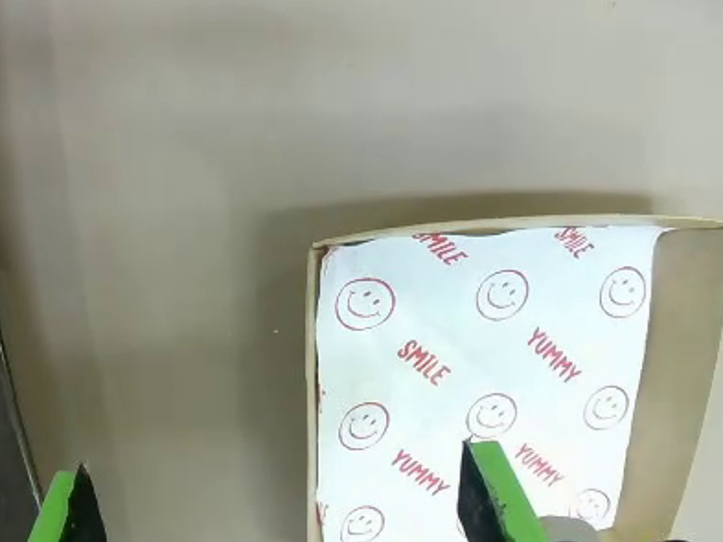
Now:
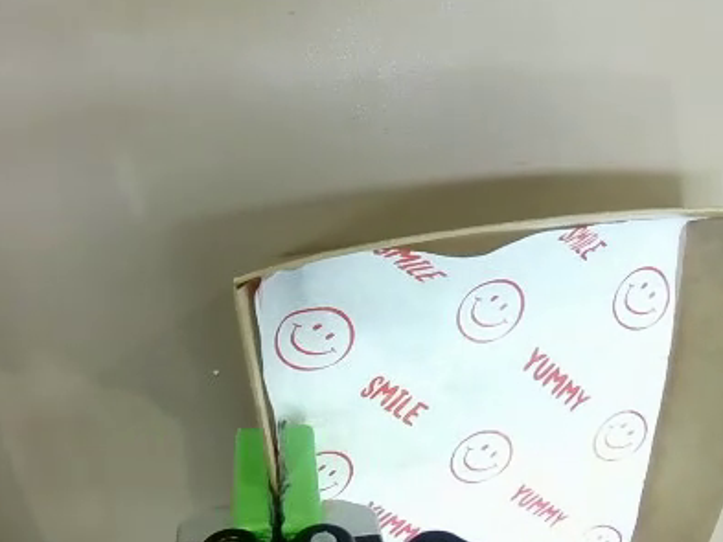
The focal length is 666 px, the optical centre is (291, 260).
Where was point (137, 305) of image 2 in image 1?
[220, 275]
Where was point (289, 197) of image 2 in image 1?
[341, 197]
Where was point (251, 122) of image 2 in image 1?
[316, 139]
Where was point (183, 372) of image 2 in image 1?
[250, 330]
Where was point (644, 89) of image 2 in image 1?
[618, 126]
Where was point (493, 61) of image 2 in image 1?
[498, 102]
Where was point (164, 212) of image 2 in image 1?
[247, 203]
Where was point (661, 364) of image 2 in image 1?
[635, 352]
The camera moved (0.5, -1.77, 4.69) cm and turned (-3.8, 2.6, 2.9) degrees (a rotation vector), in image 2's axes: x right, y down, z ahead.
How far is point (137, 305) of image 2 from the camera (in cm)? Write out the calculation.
Match in image 1: (220, 275)
Lens distortion: small
Corrected for the turn = (220, 275) rotated by (3.8, -2.6, -2.9) degrees = (189, 235)
Shift in y = 235 - 305 = -70 px
Pixels from centre = 235 - 260 = -25 px
Depth = (focal length * move down - pixels from centre * move ahead) / shift = (666 * (-1.77) - (-25) * 4.69) / (-70) = (-1178.82 - (-117.25)) / (-70) = -1061.57 / (-70) = 15.2 cm
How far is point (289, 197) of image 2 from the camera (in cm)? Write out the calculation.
Match in image 1: (341, 197)
Lens distortion: small
Corrected for the turn = (341, 197) rotated by (3.8, -2.6, -2.9) degrees = (307, 151)
Shift in y = 151 - 197 = -46 px
Pixels from centre = 151 - 260 = -109 px
Depth = (focal length * move down - pixels from centre * move ahead) / shift = (666 * (-1.77) - (-109) * 4.69) / (-46) = (-1178.82 - (-511.21)) / (-46) = -667.61 / (-46) = 14.5 cm
